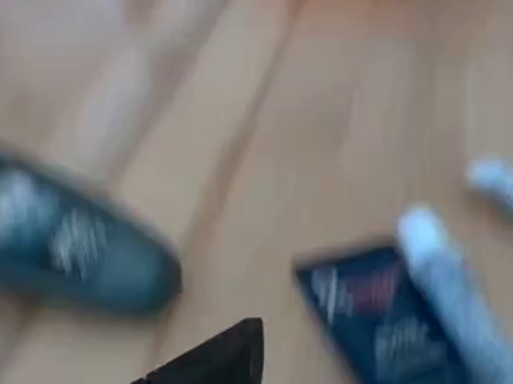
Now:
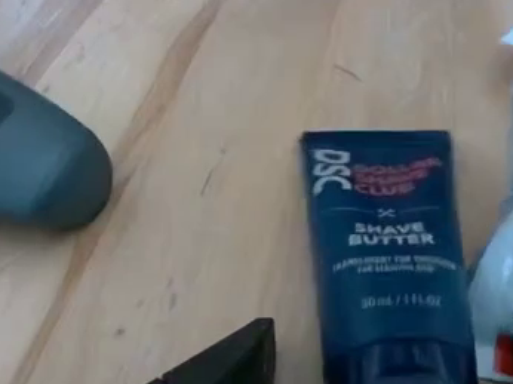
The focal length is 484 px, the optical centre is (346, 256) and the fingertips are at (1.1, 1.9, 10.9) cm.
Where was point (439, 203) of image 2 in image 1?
[419, 303]
